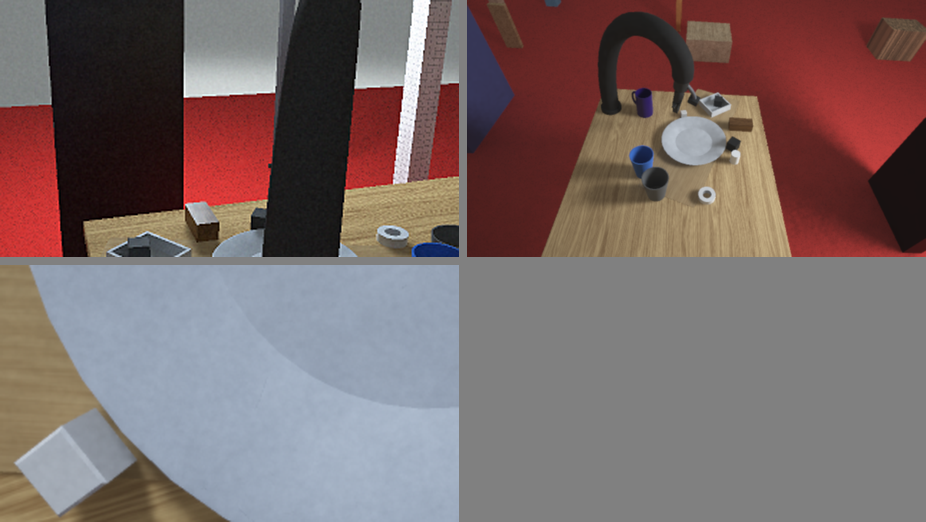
Going straight from the plate at column 438, row 322 to the surface at column 9, row 284 covers 16 cm.
In camera coordinates, the block at column 76, row 460 has a depth of 23 cm.
Seen from the camera, the plate at column 438, row 322 lies at a depth of 20 cm.
In this image, the depth of the surface at column 202, row 387 is roughly 23 cm.
Looking through the camera, the surface at column 359, row 330 is about 21 cm away.
